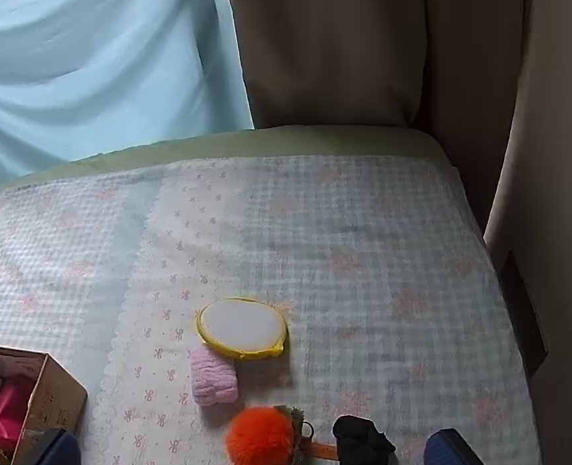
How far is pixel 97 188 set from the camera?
0.789 metres

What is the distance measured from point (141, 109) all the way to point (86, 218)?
47.3 cm

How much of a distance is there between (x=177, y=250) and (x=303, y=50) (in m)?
0.459

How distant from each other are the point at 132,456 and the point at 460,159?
0.830 metres

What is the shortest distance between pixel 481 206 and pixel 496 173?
101 millimetres

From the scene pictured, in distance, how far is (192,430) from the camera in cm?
41.6

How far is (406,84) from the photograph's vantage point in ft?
2.481

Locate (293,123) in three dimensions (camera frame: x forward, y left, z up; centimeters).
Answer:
(90.2, -2.1, 24.8)

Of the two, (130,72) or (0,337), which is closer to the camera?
(0,337)

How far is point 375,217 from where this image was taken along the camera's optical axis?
62.4 cm

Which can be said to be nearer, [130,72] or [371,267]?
[371,267]

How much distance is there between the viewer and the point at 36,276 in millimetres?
636

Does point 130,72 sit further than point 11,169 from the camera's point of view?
No

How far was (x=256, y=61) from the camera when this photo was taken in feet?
2.626

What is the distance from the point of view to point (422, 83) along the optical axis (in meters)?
0.758

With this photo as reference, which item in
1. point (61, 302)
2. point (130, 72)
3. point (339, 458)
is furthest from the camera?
point (130, 72)

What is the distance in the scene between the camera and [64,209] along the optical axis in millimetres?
763

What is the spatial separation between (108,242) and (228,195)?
225mm

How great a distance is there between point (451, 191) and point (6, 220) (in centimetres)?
93.0

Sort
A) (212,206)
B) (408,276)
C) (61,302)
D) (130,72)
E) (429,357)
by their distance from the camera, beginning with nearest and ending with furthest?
1. (429,357)
2. (408,276)
3. (61,302)
4. (212,206)
5. (130,72)

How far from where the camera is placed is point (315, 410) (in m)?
0.419

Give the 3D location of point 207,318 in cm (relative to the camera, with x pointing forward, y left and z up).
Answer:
(47.5, 9.4, -10.2)

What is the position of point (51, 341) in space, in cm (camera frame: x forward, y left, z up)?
(53.0, 35.6, -15.2)
